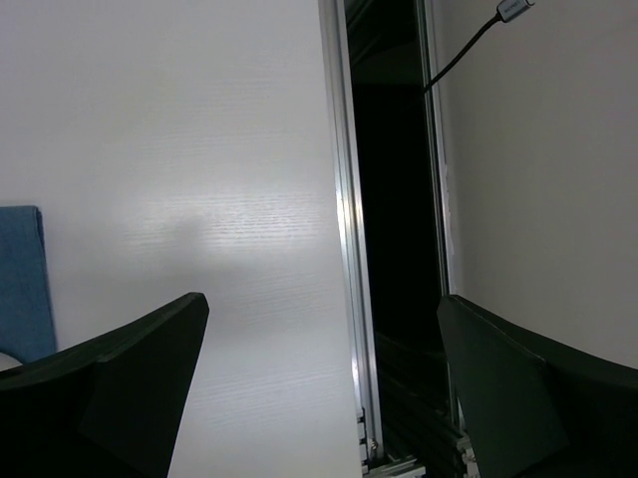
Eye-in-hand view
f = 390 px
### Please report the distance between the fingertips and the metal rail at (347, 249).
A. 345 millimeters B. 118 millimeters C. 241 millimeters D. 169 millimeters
A

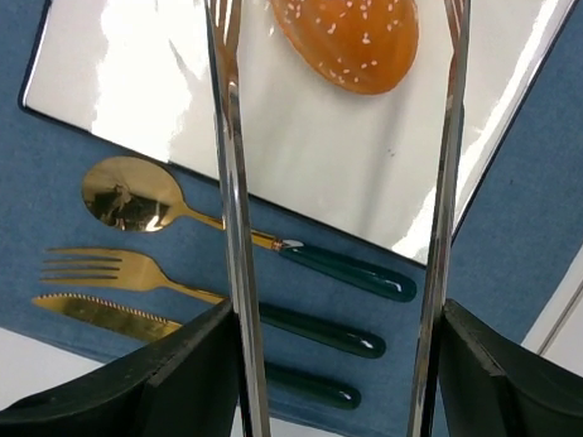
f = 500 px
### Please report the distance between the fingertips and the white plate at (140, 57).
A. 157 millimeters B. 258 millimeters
A

